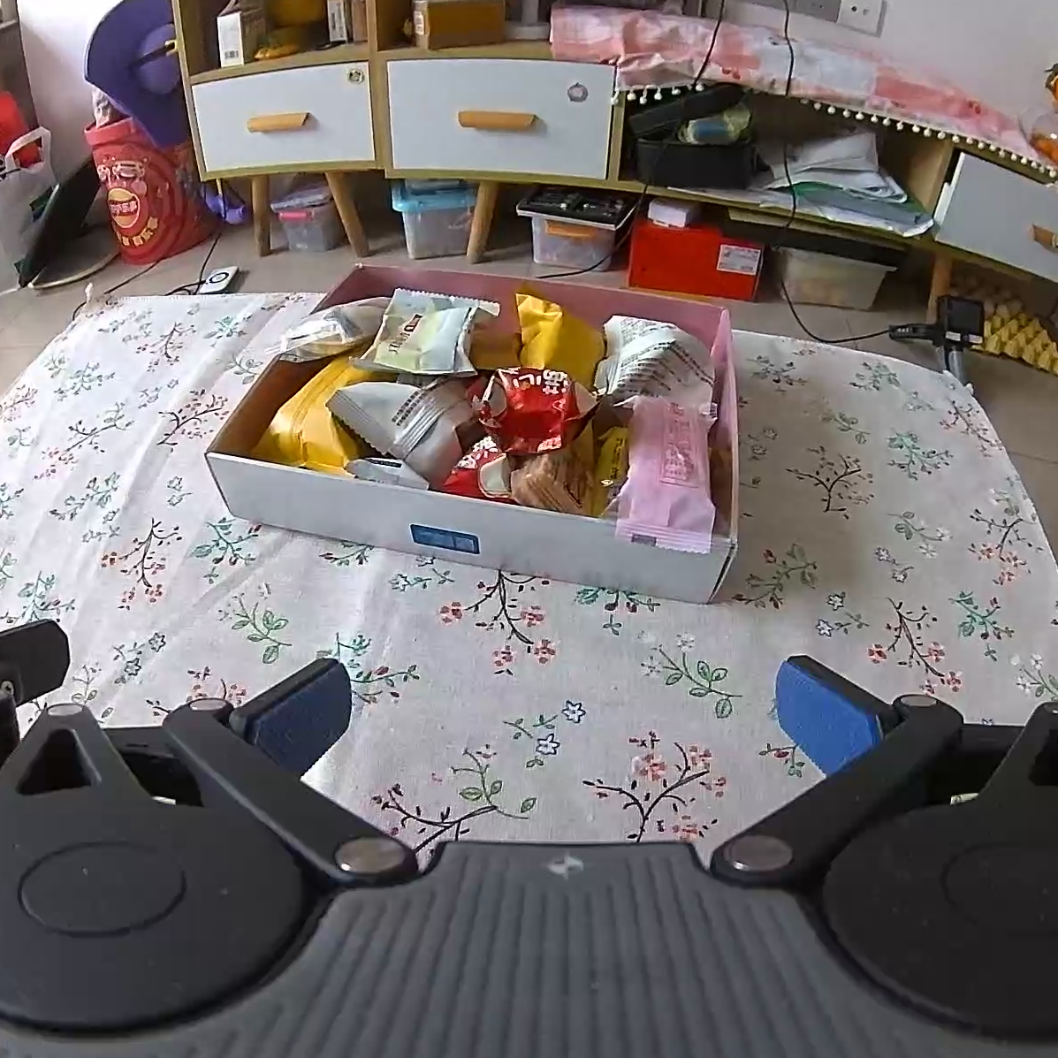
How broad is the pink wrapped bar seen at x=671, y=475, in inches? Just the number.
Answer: 1.4
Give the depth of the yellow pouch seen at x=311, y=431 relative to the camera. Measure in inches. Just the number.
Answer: 12.0
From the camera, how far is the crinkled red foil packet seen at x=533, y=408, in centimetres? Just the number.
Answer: 28.7
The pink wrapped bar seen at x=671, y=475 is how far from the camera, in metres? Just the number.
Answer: 0.271
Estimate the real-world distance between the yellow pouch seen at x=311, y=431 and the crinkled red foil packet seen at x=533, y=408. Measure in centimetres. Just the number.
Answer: 11.1
